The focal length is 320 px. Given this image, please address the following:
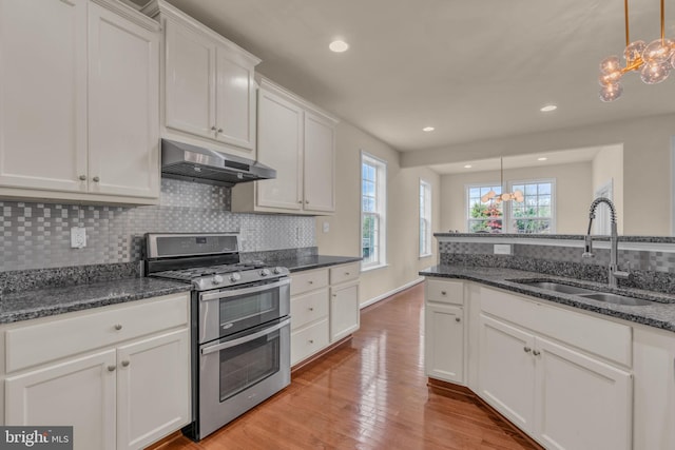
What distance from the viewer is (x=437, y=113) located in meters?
4.16

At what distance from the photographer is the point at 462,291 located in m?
2.34

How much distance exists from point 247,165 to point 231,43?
2.96 feet

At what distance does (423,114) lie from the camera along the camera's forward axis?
419cm

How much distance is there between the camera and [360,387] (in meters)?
2.53

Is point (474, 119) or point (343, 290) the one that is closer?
point (343, 290)

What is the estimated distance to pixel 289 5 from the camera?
2.16 meters

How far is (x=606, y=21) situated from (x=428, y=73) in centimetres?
131

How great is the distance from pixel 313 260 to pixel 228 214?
952 mm

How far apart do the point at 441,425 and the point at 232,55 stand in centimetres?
292

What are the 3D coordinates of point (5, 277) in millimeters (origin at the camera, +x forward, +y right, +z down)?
(1617, -1661, 264)

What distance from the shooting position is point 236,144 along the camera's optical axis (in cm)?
243

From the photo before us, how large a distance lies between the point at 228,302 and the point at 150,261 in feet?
2.04

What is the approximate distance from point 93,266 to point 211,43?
64.9 inches

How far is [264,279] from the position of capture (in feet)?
7.48

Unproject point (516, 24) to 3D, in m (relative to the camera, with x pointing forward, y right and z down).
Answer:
(2.34, 1.30, -1.45)

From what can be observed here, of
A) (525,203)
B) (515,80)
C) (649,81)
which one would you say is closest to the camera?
(649,81)

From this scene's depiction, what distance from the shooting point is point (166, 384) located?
1.75 meters

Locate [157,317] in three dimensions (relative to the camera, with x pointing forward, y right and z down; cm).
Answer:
(171, -95, 49)

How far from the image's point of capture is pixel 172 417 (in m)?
1.78

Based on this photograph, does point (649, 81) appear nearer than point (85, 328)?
No

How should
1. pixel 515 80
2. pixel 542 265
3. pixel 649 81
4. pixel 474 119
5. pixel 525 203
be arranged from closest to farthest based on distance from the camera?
pixel 649 81 → pixel 542 265 → pixel 515 80 → pixel 474 119 → pixel 525 203

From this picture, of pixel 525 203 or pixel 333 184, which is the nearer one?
pixel 333 184
